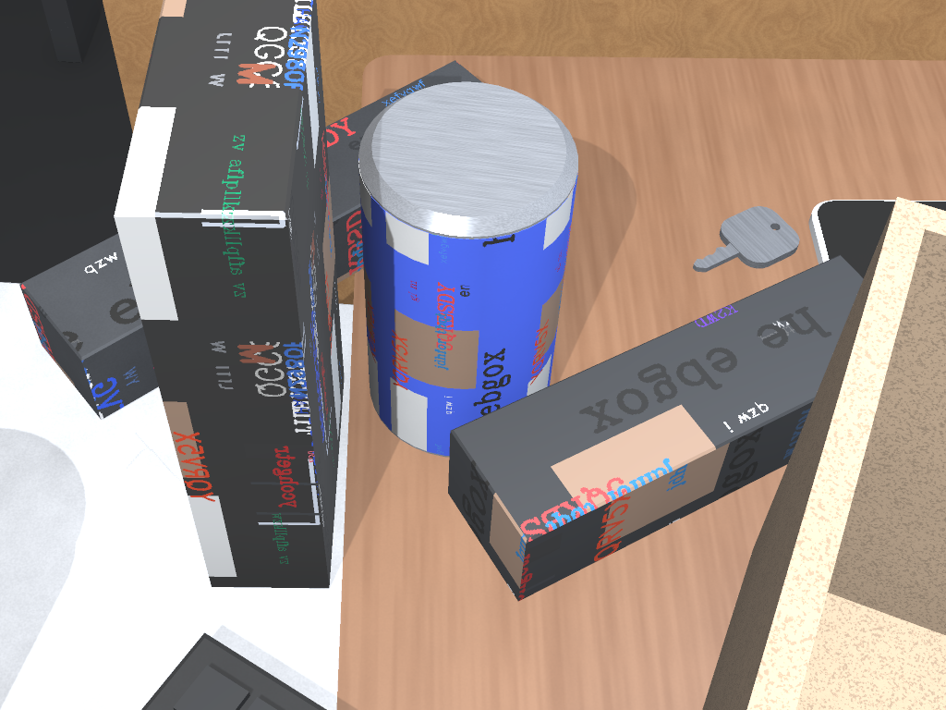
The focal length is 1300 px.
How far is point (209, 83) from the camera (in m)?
0.319
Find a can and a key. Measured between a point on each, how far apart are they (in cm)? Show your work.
Can: at (462, 254), depth ~ 37.6 cm
Key: at (752, 240), depth ~ 53.0 cm
Gap in the image plane ~ 11.8 cm
Depth gap = 53.0 - 37.6 = 15.4 cm
Straight-line distance = sqrt(gap in the image plane**2 + depth gap**2) = sqrt(11.8**2 + 15.4**2) = 19.4 cm
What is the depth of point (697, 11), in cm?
77.5
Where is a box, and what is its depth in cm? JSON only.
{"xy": [241, 280], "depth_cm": 30.9}
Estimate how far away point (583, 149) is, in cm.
56.6
